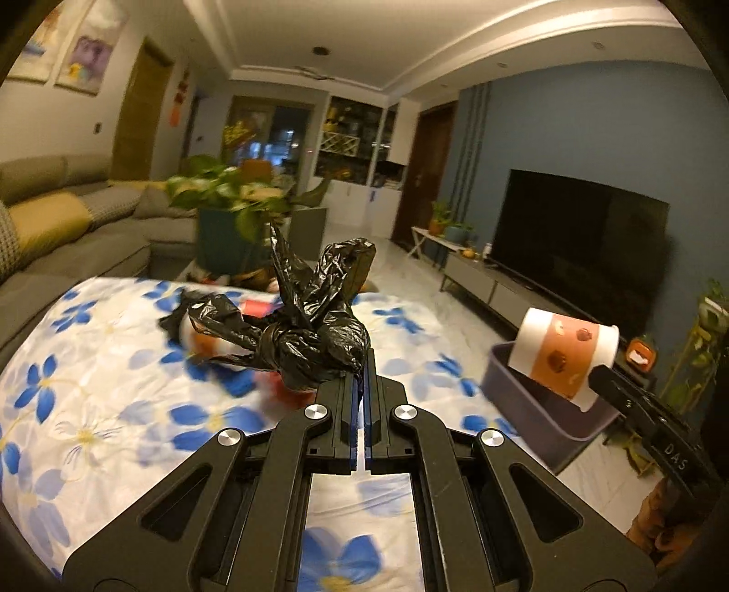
Give a pixel on a black bag, and its distance along the optical axis in feet. Return JSON.
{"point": [310, 333], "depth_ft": 0.4}
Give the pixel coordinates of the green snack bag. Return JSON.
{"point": null}
